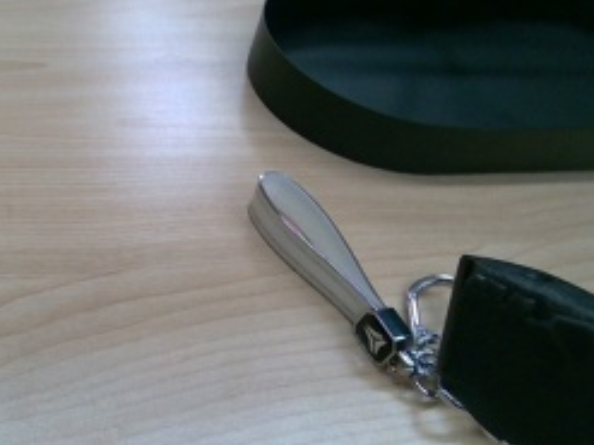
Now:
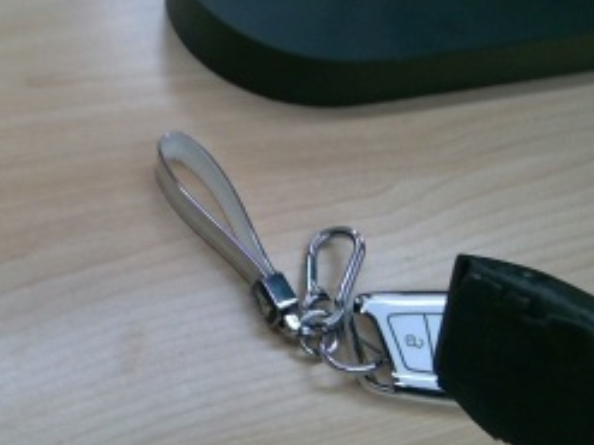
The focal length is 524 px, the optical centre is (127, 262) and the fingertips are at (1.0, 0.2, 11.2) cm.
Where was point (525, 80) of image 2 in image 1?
[588, 169]
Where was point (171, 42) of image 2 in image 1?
[253, 104]
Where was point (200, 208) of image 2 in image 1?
[306, 240]
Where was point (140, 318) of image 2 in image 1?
[242, 345]
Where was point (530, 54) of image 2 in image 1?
out of view
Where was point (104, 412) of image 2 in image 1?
[209, 438]
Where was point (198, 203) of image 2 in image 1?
[303, 235]
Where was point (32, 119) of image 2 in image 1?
[125, 153]
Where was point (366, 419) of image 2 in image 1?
out of view
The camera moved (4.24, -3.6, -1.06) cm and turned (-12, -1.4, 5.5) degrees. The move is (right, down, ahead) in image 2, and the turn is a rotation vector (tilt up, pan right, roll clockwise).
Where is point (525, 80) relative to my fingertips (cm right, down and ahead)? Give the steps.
Match in image 1: (588, 169)
Lens distortion: small
Corrected for the turn = (588, 169) rotated by (12, 1.4, -5.5) degrees = (629, -4)
Disparity in x = 629 − 525 = 104 px
Pixels from centre = 629 − 127 = 502 px
Depth = (focal length × move right − pixels from centre × move ahead) / disparity = (524 × 4.24 − 502 × (-1.06)) / 104 = (2221.76 − (-532.12)) / 104 = 2753.88 / 104 = 26.5 cm
Right of the camera ≈ 20.4 cm
Down from the camera ≈ -9.3 cm
Offset = (right, down, depth) − fingertips = (20.4, -9.3, 26.5) − (1.0, 0.2, 11.2) = (19.4, -9.5, 15.3) cm
Between the fingers? no
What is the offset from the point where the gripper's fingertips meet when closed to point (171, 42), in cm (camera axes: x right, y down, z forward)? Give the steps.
Match in image 1: (253, 104)
Lens distortion: small
Corrected for the turn = (253, 104) rotated by (12, 1.4, -5.5) degrees = (256, -41)
Disparity in x = 256 − 171 = 85 px
Pixels from centre = 256 − 127 = 129 px
Depth = (focal length × move right − pixels from centre × move ahead) / disparity = (524 × 4.24 − 129 × (-1.06)) / 85 = (2221.76 − (-136.74)) / 85 = 2358.5 / 85 = 27.7 cm
Right of the camera = (x − centre x) × depth / focal length = (171 − 127) × 27.7 / 524 = 2.3 cm
Down from the camera = (y − centre y) × depth / focal length = (42 − 262) × 27.7 / 524 = -11.6 cm
Offset = (right, down, depth) − fingertips = (2.3, -11.6, 27.7) − (1.0, 0.2, 11.2) = (1.3, -11.8, 16.5) cm
Between the fingers? no
